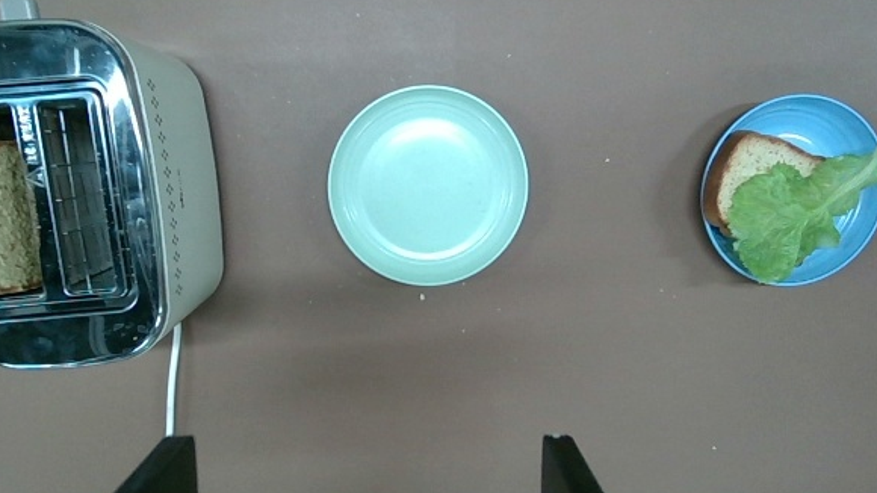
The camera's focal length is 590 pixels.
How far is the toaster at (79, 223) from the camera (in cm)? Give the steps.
Actual size ≈ 24.2 cm
Endpoints: (44, 21), (104, 360)
Size in the image = √((104 - 44)² + (360 - 21)²) = 344 px
Depth = focal length × actual size / size in the image = 590 × 24.2 / 344 = 41.5 cm
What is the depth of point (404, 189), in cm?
59.6
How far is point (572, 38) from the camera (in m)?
0.589
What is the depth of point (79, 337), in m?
0.424
